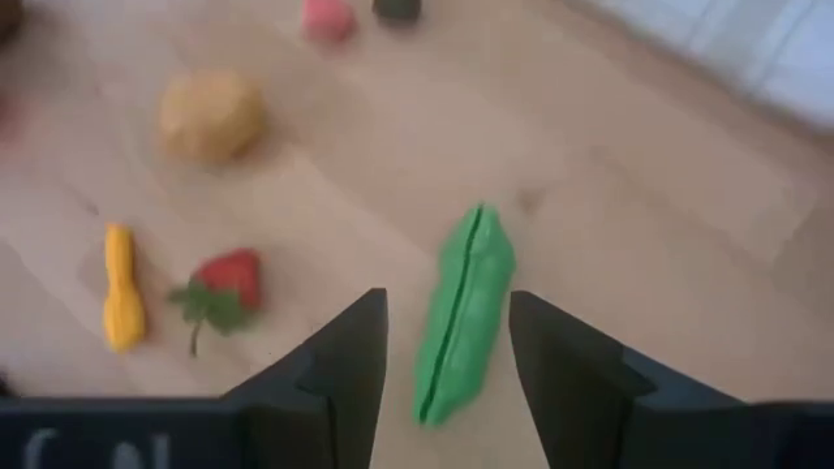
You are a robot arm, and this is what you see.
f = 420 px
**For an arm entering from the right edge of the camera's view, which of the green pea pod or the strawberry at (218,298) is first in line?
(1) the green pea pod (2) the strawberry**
1

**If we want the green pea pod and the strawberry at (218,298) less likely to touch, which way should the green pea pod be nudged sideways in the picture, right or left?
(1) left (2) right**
2

